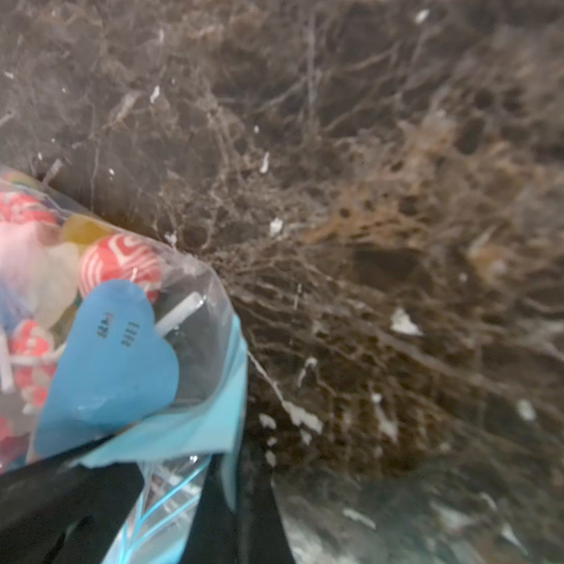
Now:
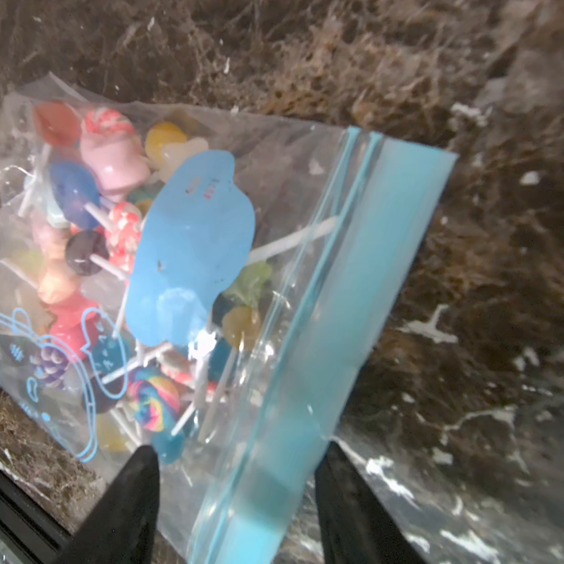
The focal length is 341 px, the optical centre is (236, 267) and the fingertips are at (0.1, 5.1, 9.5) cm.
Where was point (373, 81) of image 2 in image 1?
[508, 215]
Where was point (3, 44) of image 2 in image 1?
out of view
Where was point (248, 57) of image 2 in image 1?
[298, 154]
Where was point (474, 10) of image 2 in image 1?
out of view
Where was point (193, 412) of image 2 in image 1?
out of view
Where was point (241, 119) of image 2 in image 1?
[286, 239]
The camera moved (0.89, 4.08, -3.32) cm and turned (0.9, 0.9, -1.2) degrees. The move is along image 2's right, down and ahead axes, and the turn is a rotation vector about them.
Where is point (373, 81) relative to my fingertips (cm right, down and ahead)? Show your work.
In image 1: (508, 215)
Lens distortion: small
With the camera's turn undone = (508, 215) rotated by (-0.9, -0.9, 1.2) degrees = (500, 227)
Shift in y = 227 − 81 = 146 px
Pixels from centre = 227 − 267 = -40 px
Depth = (focal length × move down − pixels from centre × move ahead) / shift = (341 × 4.08 − (-40) × (-3.32)) / 146 = (1391.28 − 132.8) / 146 = 1258.48 / 146 = 8.6 cm
Right of the camera ≈ 3.5 cm
Down from the camera ≈ -4.4 cm
Offset = (right, down, depth) − fingertips = (3.5, -4.4, 8.6) − (0.1, 5.1, 9.5) = (3.4, -9.5, -0.9) cm
Would closing now pinch that exact spot? no
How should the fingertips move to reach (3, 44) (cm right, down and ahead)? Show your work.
In image 1: out of view, so can't triangulate
Depth by eye ≈ 16.6 cm
Right of the camera ≈ -11.4 cm
Down from the camera ≈ -10.1 cm
Offset = (right, down, depth) − fingertips = (-11.4, -10.1, 16.6) − (0.1, 5.1, 9.5) = (-11.5, -15.2, 7.1) cm
Would closing now pinch that exact spot? no
